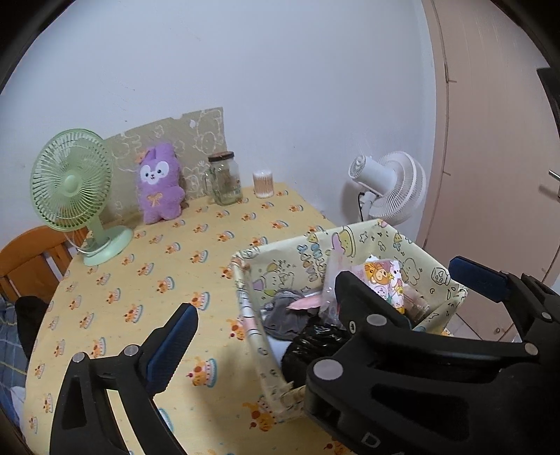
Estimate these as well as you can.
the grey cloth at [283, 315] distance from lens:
0.212 m
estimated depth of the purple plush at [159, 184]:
0.498 m
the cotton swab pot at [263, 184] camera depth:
0.596 m
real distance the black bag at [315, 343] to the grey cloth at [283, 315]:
0.045 m
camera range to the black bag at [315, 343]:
0.182 m
